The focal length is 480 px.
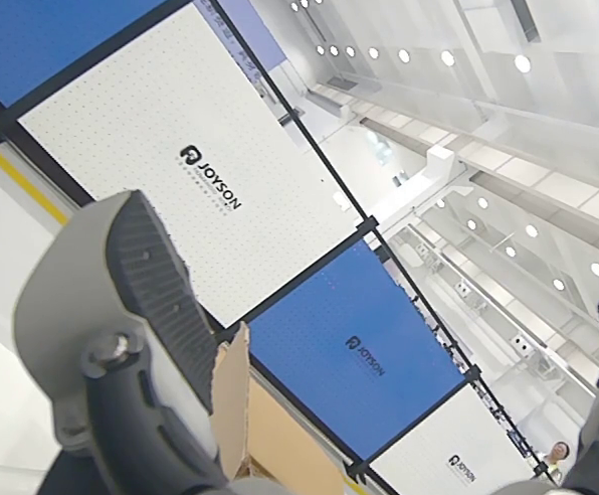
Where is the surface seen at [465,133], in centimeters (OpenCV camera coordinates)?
(458.1, -316.6, 1264.2)

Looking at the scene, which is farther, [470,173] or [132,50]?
[470,173]

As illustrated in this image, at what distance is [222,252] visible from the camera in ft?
8.934

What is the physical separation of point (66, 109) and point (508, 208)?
1131.5 cm

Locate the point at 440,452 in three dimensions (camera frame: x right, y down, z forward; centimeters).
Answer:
(105.8, 155.3, 361.0)

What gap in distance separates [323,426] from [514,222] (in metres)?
10.028

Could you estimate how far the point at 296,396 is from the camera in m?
3.192

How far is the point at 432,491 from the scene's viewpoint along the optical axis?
3738 mm

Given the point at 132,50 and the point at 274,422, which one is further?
the point at 132,50

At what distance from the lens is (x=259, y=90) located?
8.063 ft

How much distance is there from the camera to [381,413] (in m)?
3.374

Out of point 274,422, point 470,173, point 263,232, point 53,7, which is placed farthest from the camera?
point 470,173

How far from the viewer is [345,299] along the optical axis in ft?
9.813

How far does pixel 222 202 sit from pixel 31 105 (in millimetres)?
939

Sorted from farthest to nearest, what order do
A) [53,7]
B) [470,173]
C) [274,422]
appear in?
[470,173] → [53,7] → [274,422]

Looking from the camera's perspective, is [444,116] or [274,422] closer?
[274,422]

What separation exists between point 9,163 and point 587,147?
10.999 metres

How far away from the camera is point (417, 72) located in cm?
1332.4

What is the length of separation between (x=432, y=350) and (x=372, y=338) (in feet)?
1.553

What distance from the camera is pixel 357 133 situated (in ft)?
41.879

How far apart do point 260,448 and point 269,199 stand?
2.075m

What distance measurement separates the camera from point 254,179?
8.520 ft

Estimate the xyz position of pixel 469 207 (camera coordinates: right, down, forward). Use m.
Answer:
(4.692, -1.080, 12.749)
